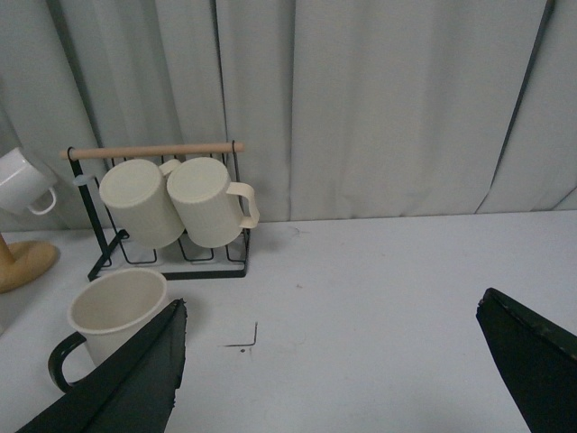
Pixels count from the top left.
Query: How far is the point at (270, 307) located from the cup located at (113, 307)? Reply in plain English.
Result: approx 0.184 metres
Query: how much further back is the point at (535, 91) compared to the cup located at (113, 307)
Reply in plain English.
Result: Roughly 0.113 metres.
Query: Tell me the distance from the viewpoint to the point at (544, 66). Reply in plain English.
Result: Approximately 0.481 metres.
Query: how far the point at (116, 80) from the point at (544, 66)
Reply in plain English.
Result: 0.571 metres or so.
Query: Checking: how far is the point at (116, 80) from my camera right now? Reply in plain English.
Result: Roughly 0.465 metres.
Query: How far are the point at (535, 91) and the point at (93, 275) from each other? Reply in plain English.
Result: Roughly 0.679 metres.
